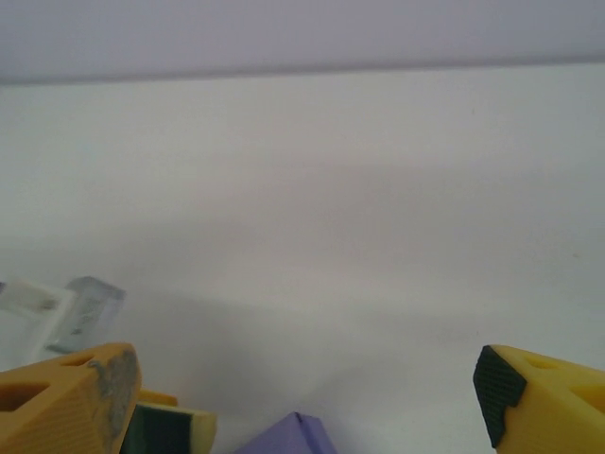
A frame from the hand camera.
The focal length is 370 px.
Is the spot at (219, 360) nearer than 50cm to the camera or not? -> Yes.
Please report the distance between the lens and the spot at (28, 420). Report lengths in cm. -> ~6.1cm.
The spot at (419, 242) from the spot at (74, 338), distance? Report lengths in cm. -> ~26.5cm.
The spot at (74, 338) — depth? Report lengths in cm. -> ~20.2cm.
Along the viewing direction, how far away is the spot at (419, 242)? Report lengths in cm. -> ~32.7cm.
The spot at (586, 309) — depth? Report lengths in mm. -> ~274mm.
